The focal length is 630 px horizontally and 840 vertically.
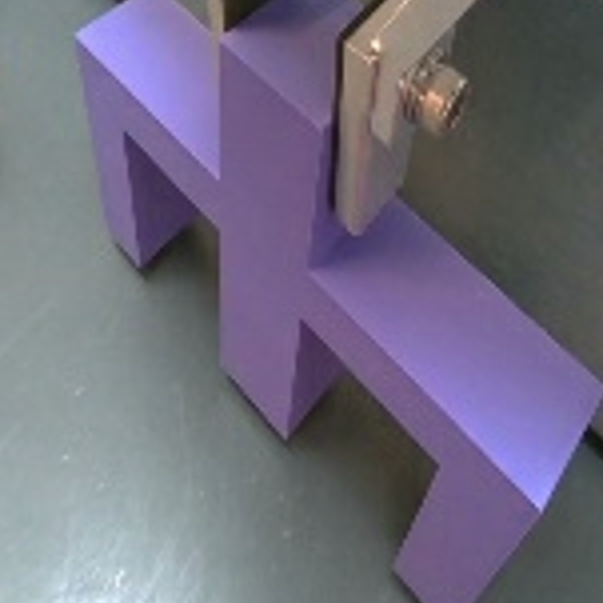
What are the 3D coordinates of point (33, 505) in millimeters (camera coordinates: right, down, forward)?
(-84, 48, 194)

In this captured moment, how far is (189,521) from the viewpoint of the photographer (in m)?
0.197

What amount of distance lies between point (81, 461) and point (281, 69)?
12.4 cm

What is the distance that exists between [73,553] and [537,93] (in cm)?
18.7

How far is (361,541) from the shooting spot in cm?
19.9

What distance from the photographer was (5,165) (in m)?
0.250

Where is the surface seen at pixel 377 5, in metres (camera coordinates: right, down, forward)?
(0.014, -0.042, 0.117)

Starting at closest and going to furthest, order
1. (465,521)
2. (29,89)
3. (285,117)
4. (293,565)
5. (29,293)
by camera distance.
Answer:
(285,117) → (465,521) → (293,565) → (29,293) → (29,89)

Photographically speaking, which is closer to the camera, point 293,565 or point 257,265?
point 257,265

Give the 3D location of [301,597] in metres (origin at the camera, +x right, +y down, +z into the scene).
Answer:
(0.000, 0.067, 0.190)

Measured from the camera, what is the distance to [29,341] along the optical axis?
21.8 centimetres

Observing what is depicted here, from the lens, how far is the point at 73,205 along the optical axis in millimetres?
244

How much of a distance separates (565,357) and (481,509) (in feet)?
0.107

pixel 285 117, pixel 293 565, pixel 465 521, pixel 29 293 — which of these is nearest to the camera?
pixel 285 117

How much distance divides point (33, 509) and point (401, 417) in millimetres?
119

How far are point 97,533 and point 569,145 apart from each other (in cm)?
17.9

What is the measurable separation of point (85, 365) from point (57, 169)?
0.072 metres

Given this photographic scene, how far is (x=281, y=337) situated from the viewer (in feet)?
0.576

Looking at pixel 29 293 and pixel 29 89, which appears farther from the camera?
pixel 29 89

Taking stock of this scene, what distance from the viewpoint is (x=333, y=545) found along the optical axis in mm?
197

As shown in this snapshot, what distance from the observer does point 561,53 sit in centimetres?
20.8

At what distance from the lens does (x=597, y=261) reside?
208mm
